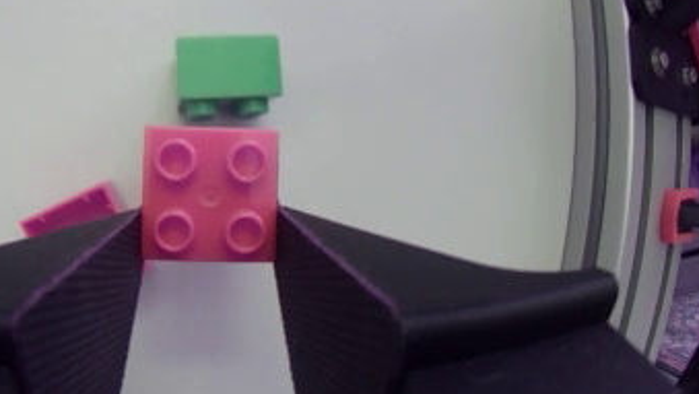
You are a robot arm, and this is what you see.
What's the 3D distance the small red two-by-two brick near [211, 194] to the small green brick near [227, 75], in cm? 4.4 centimeters.
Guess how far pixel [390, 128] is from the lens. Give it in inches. 7.3 inches.
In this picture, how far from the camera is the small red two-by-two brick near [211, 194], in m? 0.103 meters.
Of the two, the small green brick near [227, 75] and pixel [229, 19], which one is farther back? Pixel [229, 19].
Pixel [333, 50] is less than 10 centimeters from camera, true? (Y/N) N.
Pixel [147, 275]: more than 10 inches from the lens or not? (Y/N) N.
